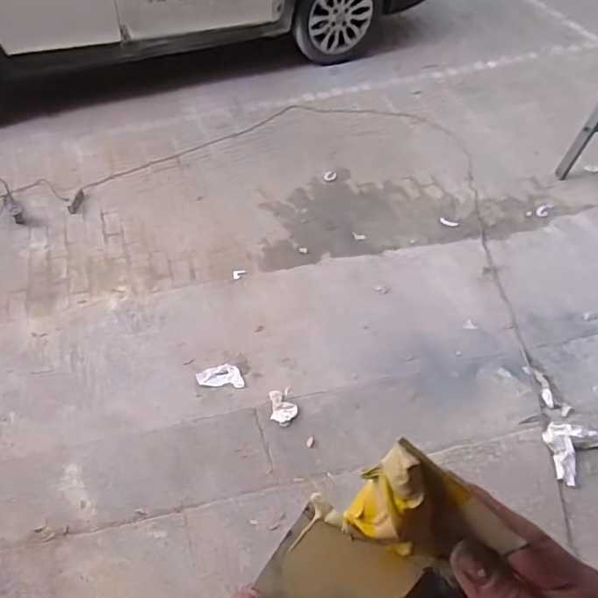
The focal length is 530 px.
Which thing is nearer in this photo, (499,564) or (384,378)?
(499,564)

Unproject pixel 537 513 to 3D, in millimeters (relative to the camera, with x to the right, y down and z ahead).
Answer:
(696, 640, 1625)

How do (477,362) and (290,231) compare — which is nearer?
(477,362)

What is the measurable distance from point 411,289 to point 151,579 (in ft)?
5.13

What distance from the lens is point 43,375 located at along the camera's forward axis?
2.02 m

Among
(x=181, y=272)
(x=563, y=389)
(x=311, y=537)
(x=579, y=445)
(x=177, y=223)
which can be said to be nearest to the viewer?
(x=311, y=537)

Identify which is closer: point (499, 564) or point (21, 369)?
point (499, 564)

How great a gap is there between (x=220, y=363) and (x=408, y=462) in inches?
71.41

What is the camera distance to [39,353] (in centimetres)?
213.7

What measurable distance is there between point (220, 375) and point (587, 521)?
4.017 feet

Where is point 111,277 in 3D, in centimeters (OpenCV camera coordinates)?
(-92.0, -10.6, 254.8)

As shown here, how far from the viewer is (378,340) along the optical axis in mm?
2113

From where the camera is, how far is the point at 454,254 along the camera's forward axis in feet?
8.67

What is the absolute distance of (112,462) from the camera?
1649mm

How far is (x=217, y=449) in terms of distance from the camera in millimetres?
1703

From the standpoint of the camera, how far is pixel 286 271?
101.43 inches

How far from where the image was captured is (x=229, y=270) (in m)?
2.60

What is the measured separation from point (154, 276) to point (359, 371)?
1.14m

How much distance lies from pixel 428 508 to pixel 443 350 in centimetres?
187.1

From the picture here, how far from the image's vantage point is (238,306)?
238.2cm

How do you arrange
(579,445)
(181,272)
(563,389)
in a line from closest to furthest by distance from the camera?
(579,445) → (563,389) → (181,272)

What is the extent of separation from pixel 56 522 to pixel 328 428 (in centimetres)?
93.1

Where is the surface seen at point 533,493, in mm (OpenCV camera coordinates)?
(698, 596, 1668)
